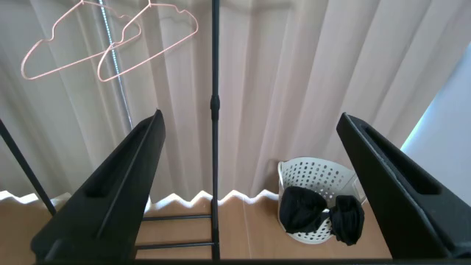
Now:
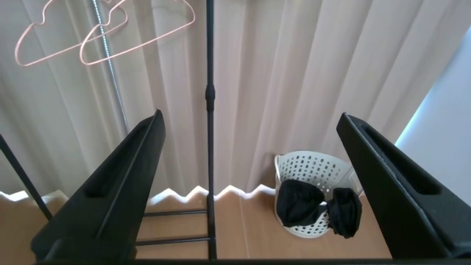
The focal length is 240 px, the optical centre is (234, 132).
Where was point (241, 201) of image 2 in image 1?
[245, 206]
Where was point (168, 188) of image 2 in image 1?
[173, 193]
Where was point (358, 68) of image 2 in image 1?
[361, 77]
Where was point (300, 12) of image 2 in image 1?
[304, 23]
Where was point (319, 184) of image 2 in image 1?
[322, 190]
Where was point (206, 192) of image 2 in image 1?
[210, 197]
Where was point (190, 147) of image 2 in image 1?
[195, 153]
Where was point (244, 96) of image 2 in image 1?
[248, 104]
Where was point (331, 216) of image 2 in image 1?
[334, 223]
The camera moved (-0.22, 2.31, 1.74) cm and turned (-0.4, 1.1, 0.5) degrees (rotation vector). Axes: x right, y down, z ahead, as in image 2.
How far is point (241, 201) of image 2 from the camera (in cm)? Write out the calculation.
In image 1: (245, 206)
Lens distortion: small
Corrected for the turn = (245, 206) rotated by (0.4, -1.1, -0.5) degrees = (241, 204)
Disparity in y = 204 - 201 = 3 px, too small to triangulate
Depth ≈ 145.4 cm
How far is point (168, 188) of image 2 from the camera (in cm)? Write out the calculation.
In image 1: (173, 193)
Lens distortion: small
Corrected for the turn = (173, 193) rotated by (0.4, -1.1, -0.5) degrees = (169, 192)
Disparity in y = 192 - 188 = 4 px, too small to triangulate
Depth ≈ 143.0 cm
